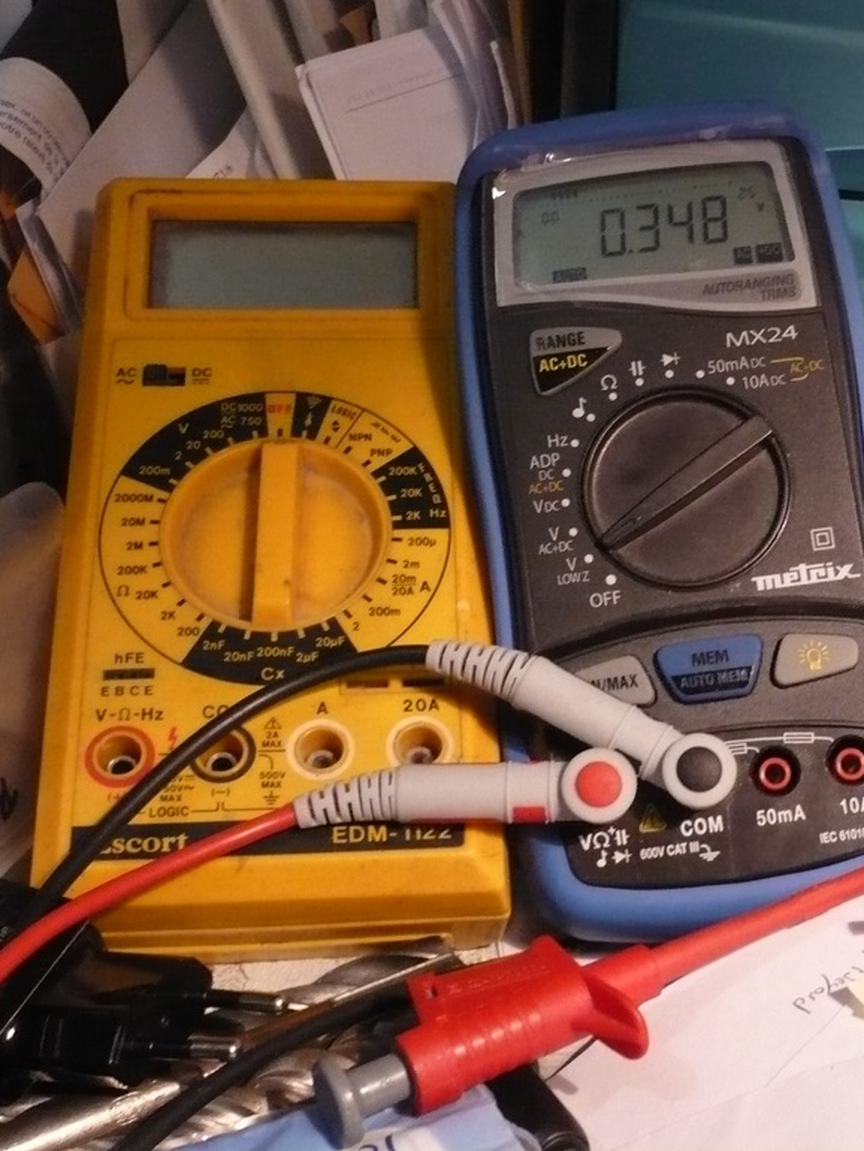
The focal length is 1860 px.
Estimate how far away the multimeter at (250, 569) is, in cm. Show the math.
Edges: (275, 182), (270, 956)
Physical size ≈ 16.9 cm
Size in pixels = √((275 - 270)² + (956 - 182)²) = 774 px
Depth = focal length · physical size / size in pixels = 1860 · 16.9 / 774 = 40.6 cm
